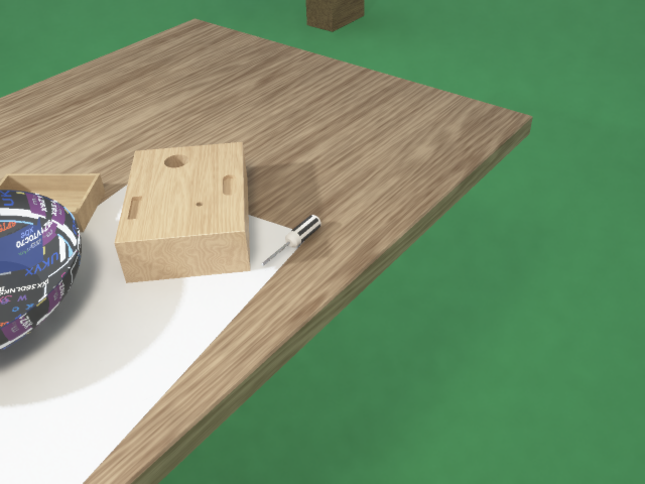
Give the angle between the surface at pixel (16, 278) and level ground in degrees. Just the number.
0
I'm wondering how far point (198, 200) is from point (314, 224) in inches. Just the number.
4.8
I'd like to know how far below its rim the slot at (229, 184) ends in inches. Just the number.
0.2
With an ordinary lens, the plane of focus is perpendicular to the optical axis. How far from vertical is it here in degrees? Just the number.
39
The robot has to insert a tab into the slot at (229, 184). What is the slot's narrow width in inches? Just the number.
0.6
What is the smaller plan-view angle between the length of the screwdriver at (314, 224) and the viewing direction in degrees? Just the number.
38
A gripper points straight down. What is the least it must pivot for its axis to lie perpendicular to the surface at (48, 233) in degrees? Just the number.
44
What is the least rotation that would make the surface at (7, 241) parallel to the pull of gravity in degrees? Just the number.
56
